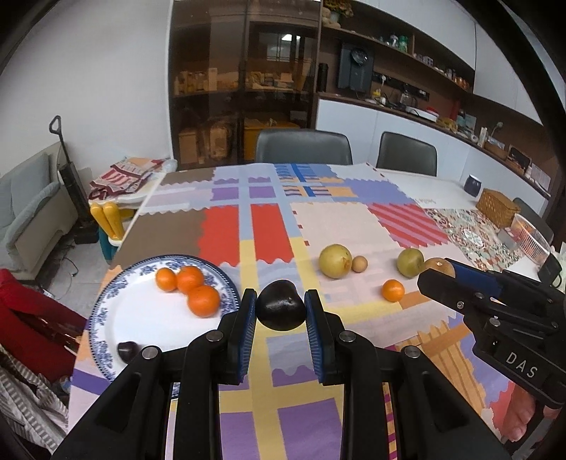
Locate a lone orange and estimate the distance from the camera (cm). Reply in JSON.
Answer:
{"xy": [393, 290], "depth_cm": 26.9}

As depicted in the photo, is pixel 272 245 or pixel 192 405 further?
pixel 272 245

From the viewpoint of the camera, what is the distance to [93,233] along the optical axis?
1288mm

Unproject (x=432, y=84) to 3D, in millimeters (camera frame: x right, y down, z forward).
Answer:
(1405, -1444, 1240)

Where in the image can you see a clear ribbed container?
(531, 239)

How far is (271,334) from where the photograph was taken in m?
0.238

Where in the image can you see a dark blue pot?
(473, 185)

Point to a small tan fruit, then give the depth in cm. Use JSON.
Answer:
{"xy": [359, 264], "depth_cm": 31.3}

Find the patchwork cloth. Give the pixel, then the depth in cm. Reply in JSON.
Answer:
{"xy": [347, 226], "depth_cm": 42.0}

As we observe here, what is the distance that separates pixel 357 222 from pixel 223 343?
1.346 feet

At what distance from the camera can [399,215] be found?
0.477m

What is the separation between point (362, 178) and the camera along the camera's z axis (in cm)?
63.9

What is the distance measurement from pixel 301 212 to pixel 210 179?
11.08 inches

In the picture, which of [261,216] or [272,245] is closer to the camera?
[272,245]

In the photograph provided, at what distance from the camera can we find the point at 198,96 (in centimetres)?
99.1

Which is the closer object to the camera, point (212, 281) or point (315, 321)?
point (315, 321)

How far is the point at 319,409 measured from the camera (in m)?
0.169

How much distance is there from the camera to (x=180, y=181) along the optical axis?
551 mm

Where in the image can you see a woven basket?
[497,207]

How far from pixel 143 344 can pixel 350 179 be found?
0.643 metres

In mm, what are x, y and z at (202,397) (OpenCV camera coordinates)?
(-23, 46, 49)

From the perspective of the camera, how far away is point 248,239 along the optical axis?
1.217 ft

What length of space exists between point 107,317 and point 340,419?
0.308 metres
